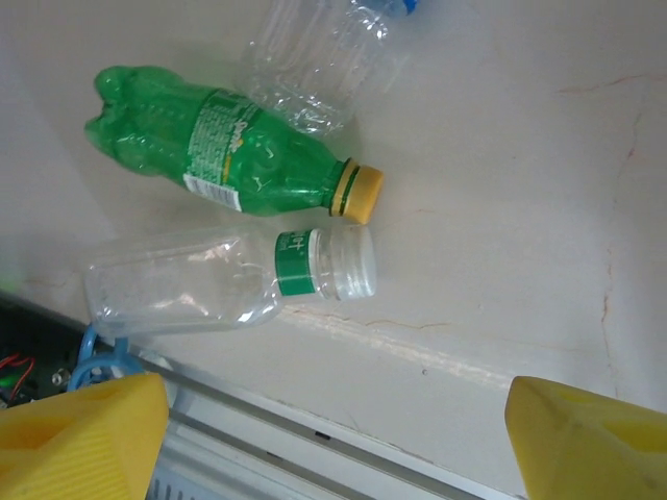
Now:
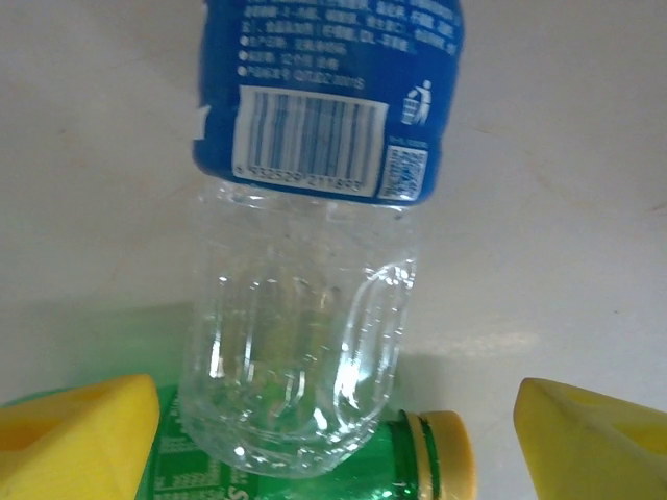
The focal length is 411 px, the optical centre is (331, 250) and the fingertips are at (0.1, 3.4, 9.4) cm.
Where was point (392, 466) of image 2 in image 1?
[327, 172]
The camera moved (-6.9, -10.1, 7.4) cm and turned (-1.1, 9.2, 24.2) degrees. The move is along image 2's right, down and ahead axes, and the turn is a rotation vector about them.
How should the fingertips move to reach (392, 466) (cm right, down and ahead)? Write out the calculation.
Same point in image 1: (327, 172)
Lens distortion: small
Without the rotation = (327, 172) rotated by (1.1, -9.2, -24.2) degrees = (228, 185)
Disparity in y = 185 - 466 = -281 px
Pixels from centre = 185 - 250 = -65 px
Depth = (focal length * move down - pixels from centre * move ahead) / disparity = (411 * (-10.1) - (-65) * 7.4) / (-281) = (-4151.1 - (-481)) / (-281) = -3670.1 / (-281) = 13.1 cm
Right of the camera = (x - centre x) * depth / focal length = (392 - 331) * 13.1 / 411 = 1.9 cm
Down from the camera = (y - centre y) * depth / focal length = (466 - 250) * 13.1 / 411 = 6.9 cm
From the fingertips = (right, down, depth) - fingertips = (1.9, 6.9, 13.1) - (0.1, 3.4, 9.4) = (1.8, 3.5, 3.7) cm
If I closed now, would that point be between the fingertips? no
